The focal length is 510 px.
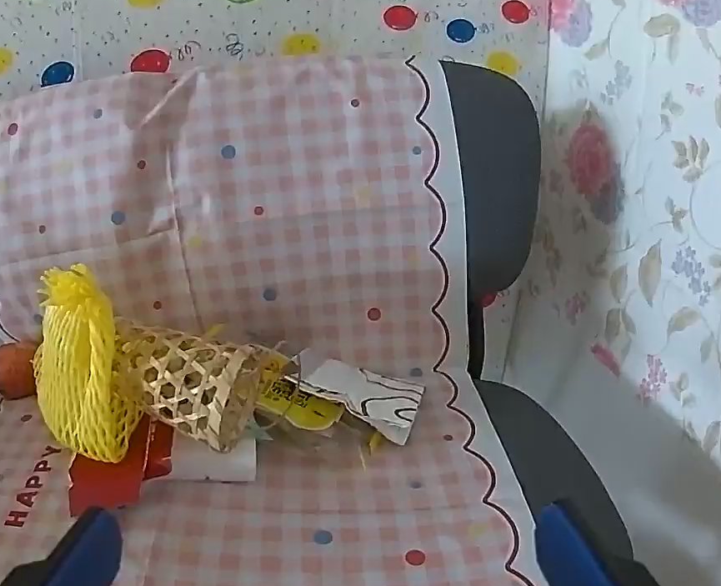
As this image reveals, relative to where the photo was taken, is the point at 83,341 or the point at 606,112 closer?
the point at 83,341

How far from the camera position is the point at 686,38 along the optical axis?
466 mm

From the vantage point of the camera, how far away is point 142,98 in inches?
19.21

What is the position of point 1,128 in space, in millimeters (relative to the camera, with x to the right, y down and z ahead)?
(-412, -212, 475)

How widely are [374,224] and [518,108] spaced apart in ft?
0.696

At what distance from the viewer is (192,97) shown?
1.637 feet

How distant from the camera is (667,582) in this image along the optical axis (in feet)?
1.718

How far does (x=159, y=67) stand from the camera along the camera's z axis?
0.583 metres

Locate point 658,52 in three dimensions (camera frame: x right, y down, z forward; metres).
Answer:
(0.373, -0.315, 0.515)

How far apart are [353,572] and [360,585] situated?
0.52 inches

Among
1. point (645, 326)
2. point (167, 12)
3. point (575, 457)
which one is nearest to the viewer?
point (575, 457)

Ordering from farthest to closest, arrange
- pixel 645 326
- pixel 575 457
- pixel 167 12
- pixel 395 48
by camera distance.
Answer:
pixel 395 48, pixel 645 326, pixel 167 12, pixel 575 457

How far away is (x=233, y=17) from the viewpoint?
0.584 meters

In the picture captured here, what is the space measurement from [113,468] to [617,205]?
2.215 ft

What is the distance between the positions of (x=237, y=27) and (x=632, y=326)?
2.129 feet

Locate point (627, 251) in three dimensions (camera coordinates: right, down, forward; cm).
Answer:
(36.2, -6.7, 63.3)

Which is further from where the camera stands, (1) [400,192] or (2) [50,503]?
(1) [400,192]

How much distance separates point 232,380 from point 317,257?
223 millimetres

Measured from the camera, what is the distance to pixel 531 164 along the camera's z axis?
54.0cm

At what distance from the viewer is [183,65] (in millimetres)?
591

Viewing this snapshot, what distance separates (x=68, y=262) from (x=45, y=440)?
0.194 meters

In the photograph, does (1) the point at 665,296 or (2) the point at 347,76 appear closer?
(2) the point at 347,76

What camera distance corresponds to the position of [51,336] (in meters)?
0.355
